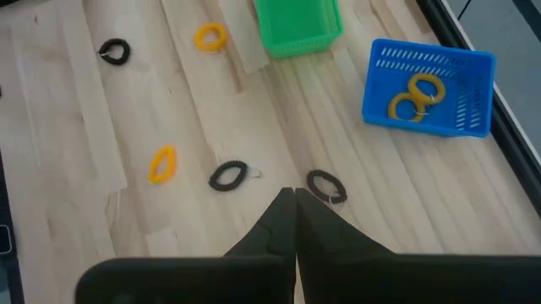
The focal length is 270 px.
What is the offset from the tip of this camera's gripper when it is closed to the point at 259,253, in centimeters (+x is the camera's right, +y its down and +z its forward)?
(-1.2, 0.3, -5.1)

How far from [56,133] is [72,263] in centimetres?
21.0

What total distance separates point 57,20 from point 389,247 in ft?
2.200

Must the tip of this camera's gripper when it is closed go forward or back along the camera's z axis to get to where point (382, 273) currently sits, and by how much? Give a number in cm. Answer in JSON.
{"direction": "back", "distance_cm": 6.8}

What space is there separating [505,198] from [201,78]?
472mm

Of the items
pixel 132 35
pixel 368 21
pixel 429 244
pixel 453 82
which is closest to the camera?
pixel 429 244

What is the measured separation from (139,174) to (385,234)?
370 millimetres

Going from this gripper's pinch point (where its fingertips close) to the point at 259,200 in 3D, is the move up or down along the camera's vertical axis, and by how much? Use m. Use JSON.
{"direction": "down", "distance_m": 0.050}

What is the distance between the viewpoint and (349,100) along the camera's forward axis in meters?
0.412

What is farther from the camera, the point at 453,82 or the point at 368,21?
the point at 368,21

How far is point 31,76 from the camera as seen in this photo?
0.476 meters

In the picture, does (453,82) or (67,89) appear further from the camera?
(67,89)

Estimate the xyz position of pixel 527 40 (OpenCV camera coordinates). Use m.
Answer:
(1.207, -0.524, 1.264)

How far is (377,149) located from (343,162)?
5.3cm

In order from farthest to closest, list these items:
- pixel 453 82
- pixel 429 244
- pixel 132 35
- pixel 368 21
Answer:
pixel 132 35 > pixel 368 21 > pixel 453 82 > pixel 429 244

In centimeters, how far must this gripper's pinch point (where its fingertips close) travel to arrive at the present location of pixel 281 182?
29.1

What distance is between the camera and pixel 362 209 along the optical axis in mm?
382

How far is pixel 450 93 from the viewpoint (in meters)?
0.395

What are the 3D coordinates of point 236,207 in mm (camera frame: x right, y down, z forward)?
(-46, 78, 398)

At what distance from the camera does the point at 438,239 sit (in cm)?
36.6

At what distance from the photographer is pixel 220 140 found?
1.378ft

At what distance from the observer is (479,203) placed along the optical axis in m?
0.369

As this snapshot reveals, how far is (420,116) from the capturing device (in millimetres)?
389

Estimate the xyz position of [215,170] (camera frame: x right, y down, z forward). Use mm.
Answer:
(-78, 25, 411)

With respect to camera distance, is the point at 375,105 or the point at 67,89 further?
the point at 67,89

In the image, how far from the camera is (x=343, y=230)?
0.070 m

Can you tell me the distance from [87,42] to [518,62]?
66.11 inches
